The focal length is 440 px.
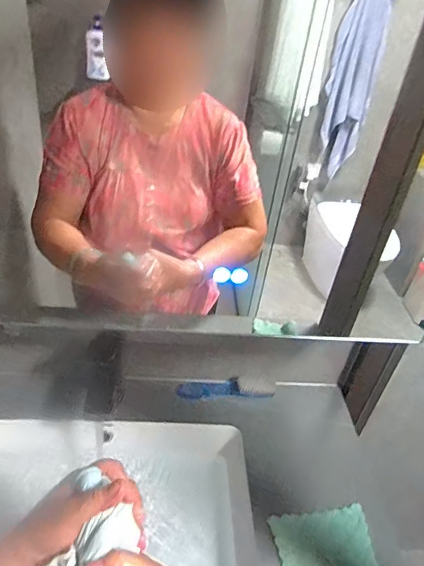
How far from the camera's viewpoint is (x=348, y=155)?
103.37 inches

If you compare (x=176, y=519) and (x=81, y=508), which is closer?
(x=81, y=508)

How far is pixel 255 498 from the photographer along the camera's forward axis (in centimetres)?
69.4

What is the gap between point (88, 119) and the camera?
38.03 inches

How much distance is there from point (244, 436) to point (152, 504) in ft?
0.65

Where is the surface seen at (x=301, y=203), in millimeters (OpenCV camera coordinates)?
(589, -524, 2892)

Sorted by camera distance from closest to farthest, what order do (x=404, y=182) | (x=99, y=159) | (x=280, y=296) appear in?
(x=404, y=182), (x=99, y=159), (x=280, y=296)

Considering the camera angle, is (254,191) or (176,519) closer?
(176,519)

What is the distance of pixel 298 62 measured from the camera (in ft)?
7.36

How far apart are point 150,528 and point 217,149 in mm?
765

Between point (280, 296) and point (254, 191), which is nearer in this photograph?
point (254, 191)

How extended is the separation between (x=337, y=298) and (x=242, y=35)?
2079mm

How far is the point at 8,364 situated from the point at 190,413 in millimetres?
349

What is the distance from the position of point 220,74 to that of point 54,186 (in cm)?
203.4

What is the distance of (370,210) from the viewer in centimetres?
92.9

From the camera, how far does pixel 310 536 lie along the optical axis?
64.3cm

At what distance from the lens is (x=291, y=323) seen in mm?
1038

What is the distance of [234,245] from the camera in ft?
3.31

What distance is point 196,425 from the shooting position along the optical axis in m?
0.83

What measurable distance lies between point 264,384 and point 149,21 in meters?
0.75

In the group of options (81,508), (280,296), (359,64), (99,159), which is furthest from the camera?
(280,296)

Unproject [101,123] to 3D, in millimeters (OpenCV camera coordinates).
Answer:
(-242, -351, 968)

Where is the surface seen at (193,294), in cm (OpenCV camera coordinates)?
(-4.8, 3.0, 112.9)
